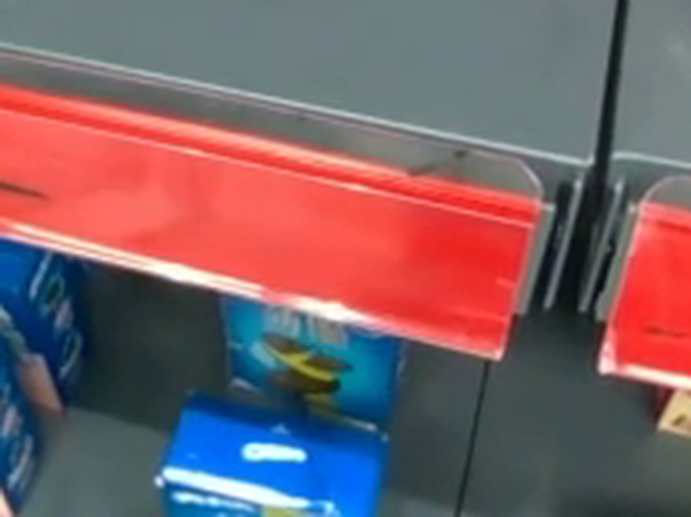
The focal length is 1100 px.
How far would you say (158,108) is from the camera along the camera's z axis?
24.8 centimetres

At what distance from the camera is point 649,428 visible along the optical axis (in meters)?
0.618

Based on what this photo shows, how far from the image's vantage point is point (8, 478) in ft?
1.842

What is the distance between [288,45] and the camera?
251 mm

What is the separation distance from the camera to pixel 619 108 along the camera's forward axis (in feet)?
0.790

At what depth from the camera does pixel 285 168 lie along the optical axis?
24.4 centimetres

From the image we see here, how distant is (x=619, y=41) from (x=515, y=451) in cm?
38.6

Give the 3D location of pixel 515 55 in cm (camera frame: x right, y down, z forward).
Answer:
(3.8, -4.6, 25.0)

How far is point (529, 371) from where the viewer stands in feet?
2.092

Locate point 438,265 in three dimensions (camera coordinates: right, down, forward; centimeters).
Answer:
(2.0, 0.1, 24.8)

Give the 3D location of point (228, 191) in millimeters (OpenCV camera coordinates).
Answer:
(-28, -16, 252)

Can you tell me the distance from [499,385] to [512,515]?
0.075 meters

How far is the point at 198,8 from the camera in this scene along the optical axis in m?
0.258

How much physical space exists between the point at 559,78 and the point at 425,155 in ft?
0.117

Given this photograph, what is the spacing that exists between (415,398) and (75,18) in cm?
40.8

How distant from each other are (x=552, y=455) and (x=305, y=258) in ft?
1.266

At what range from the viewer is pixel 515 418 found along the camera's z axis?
2.031 ft
